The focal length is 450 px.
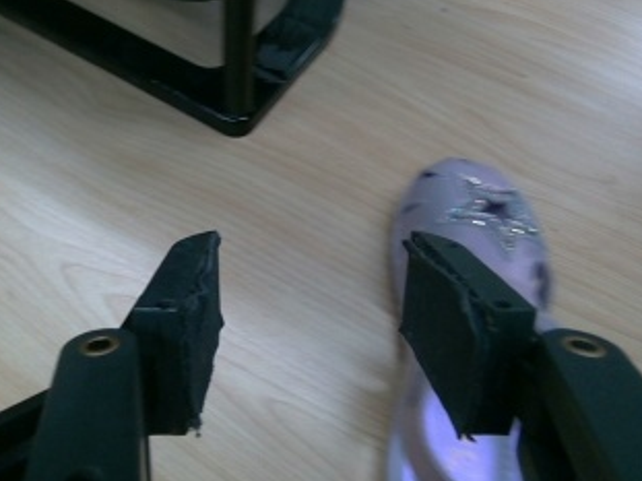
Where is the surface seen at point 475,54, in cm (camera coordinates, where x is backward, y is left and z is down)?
(-33.3, -11.0, -13.4)

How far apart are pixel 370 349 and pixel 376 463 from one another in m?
0.047

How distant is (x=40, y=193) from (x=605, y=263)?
0.306 meters

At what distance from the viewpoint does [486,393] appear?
7.6cm

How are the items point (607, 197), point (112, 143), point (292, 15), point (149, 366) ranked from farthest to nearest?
point (292, 15) > point (607, 197) > point (112, 143) > point (149, 366)

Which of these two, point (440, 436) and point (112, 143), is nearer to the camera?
point (440, 436)

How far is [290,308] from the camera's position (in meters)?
0.215

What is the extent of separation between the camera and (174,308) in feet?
0.230

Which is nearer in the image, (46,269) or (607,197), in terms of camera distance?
(46,269)

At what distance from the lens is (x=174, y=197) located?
0.233 meters

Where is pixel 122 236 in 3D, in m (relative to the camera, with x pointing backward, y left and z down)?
(-0.218, 0.100, -0.002)

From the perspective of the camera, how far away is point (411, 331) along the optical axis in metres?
0.100

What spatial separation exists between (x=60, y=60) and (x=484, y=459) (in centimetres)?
31.2

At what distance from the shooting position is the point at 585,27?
37.2cm

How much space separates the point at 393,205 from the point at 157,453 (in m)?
0.169

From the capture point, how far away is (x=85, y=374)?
0.059 meters

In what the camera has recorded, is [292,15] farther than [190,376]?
Yes

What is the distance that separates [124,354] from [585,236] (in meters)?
0.269

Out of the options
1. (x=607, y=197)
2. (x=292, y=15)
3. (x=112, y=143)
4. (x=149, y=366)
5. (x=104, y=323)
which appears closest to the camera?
(x=149, y=366)

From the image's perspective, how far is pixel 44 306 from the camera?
19.5cm

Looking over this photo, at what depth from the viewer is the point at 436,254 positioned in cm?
9.4

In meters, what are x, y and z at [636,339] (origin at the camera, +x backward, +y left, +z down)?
(-0.239, -0.156, 0.049)
